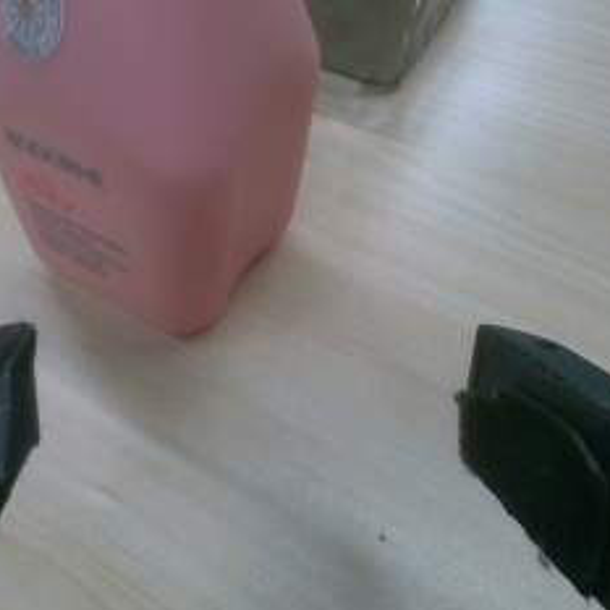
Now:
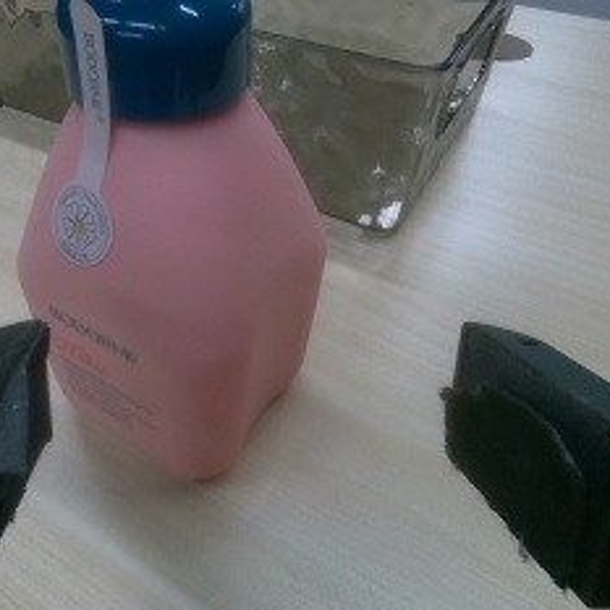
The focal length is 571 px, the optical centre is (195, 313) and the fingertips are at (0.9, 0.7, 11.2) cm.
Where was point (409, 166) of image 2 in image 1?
[412, 10]
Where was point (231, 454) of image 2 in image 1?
[214, 308]
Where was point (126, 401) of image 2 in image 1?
[97, 242]
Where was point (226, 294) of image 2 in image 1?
[201, 99]
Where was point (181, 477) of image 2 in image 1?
[161, 332]
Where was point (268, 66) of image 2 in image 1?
out of view
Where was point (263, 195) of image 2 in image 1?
out of view
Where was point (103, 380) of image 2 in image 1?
[71, 220]
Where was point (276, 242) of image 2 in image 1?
[258, 41]
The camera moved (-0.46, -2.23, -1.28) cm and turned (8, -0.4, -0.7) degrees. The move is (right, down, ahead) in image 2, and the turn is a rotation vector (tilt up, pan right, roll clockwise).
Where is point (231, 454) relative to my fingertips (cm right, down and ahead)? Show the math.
Match in image 1: (214, 308)
Lens distortion: small
Corrected for the turn = (214, 308) rotated by (-8, 0.4, 0.7) degrees = (218, 388)
Disparity in y = 388 - 454 = -66 px
Pixels from centre = 388 - 313 = 75 px
Depth = (focal length · move down - pixels from centre · move ahead) / disparity = (571 · (-2.23) - 75 · (-1.28)) / (-66) = (-1273.33 - (-96)) / (-66) = -1177.33 / (-66) = 17.8 cm
Right of the camera = (x - centre x) · depth / focal length = (231 - 195) · 17.8 / 571 = 1.1 cm
Down from the camera = (y - centre y) · depth / focal length = (454 - 313) · 17.8 / 571 = 4.4 cm
From the fingertips = (right, down, depth) - fingertips = (1.1, 4.4, 17.8) - (0.9, 0.7, 11.2) = (0.2, 3.7, 6.6) cm
Between the fingers? no
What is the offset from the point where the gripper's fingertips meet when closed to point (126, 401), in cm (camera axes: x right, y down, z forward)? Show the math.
Match in image 1: (97, 242)
Lens distortion: small
Corrected for the turn = (97, 242) rotated by (-8, 0.4, 0.7) degrees = (102, 321)
Disparity in y = 321 - 401 = -80 px
Pixels from centre = 321 - 313 = 8 px
Depth = (focal length · move down - pixels from centre · move ahead) / disparity = (571 · (-2.23) - 8 · (-1.28)) / (-80) = (-1273.33 - (-10.24)) / (-80) = -1263.09 / (-80) = 15.8 cm
Right of the camera = (x - centre x) · depth / focal length = (126 - 195) · 15.8 / 571 = -1.9 cm
Down from the camera = (y - centre y) · depth / focal length = (401 - 313) · 15.8 / 571 = 2.4 cm
From the fingertips = (right, down, depth) - fingertips = (-1.9, 2.4, 15.8) - (0.9, 0.7, 11.2) = (-2.8, 1.7, 4.6) cm
Between the fingers? no
